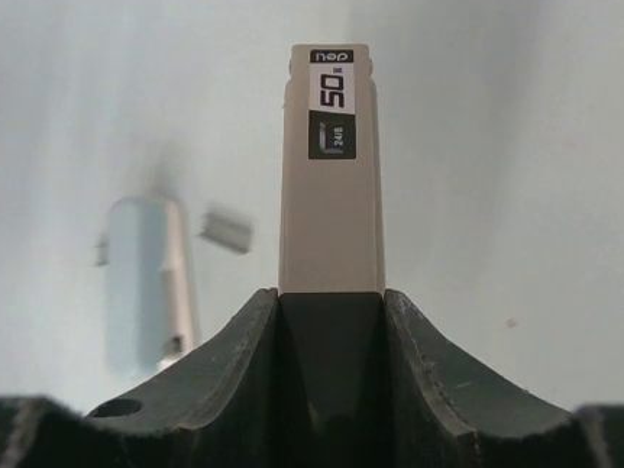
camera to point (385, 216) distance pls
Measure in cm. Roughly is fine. 30 centimeters
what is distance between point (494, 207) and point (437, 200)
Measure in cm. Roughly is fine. 3 centimeters
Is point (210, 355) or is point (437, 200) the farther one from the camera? point (437, 200)
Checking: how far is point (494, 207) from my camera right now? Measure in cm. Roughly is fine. 26 centimeters
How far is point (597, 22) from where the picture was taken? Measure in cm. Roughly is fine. 24 centimeters
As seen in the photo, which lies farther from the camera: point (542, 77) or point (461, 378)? point (542, 77)
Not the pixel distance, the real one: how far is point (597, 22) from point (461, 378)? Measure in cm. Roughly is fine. 22 centimeters
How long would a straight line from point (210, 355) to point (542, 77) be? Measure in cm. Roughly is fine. 22 centimeters
